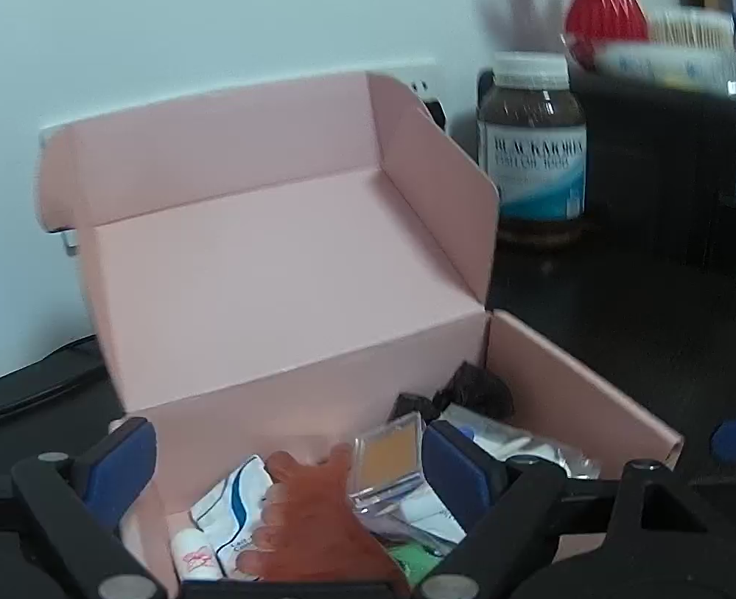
Say the depth of pixel (347, 428).
Answer: 24 cm
Say the depth of pixel (318, 173).
Answer: 30 cm
Say the depth of pixel (619, 149).
Answer: 47 cm
Say the depth of pixel (191, 15).
Answer: 38 cm
Say the depth of pixel (163, 345).
Answer: 22 cm
Say the depth of pixel (107, 233).
Answer: 25 cm
